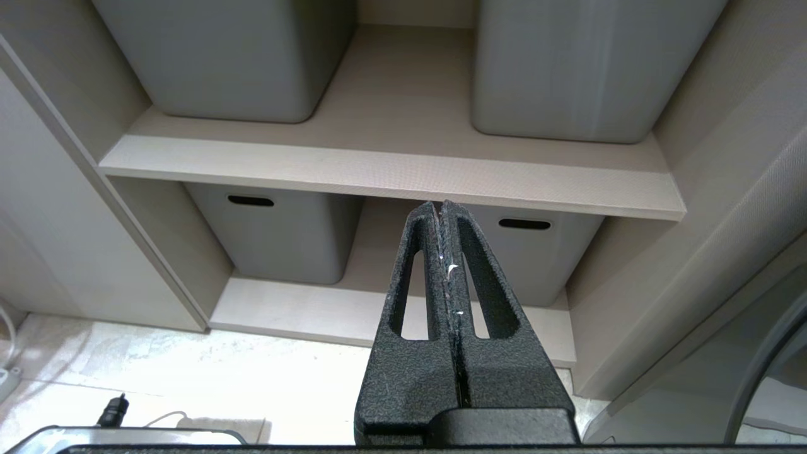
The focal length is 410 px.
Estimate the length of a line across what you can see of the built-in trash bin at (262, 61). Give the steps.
Physical span ≈ 28.0 cm
Opposite edges: (128, 61), (339, 61)
Span in the image = 339 - 128 = 211 px
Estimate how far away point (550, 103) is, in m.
0.484
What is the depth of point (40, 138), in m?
0.463
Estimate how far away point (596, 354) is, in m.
0.690
